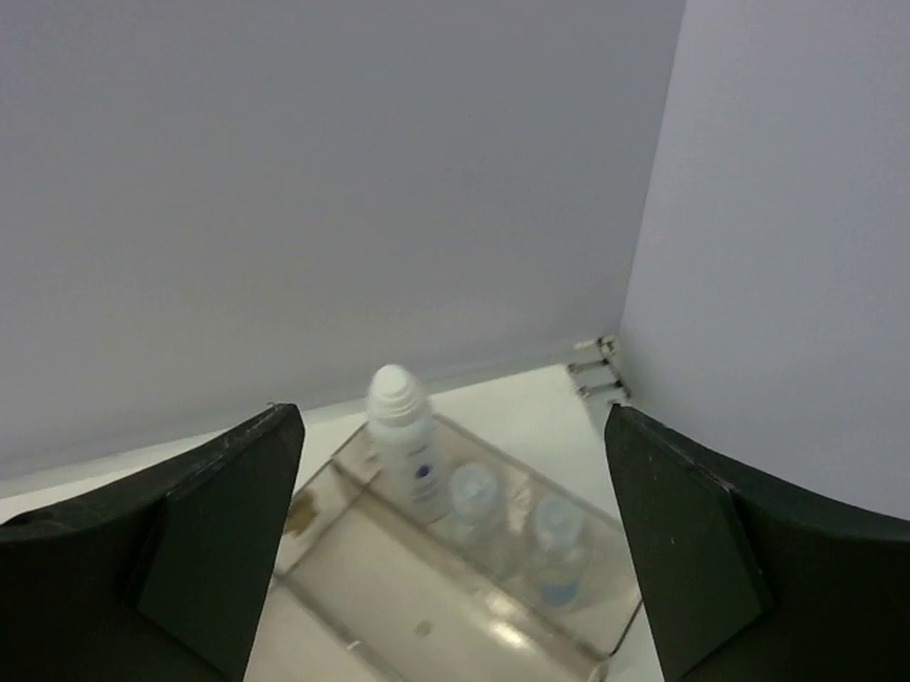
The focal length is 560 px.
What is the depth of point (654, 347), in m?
0.491
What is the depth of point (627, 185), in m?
0.436
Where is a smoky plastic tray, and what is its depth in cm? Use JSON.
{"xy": [400, 603], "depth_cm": 39.8}
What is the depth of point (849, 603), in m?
0.057
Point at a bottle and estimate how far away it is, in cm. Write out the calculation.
Location: (400, 412)
Opposite edges: (377, 451), (433, 438)
Size in pixels = √((433 − 377)² + (451 − 438)²) = 57 px
True size ≈ 3.7 cm
Depth = focal length × true size / size in pixels = 560 × 3.7 / 57 = 36.4 cm
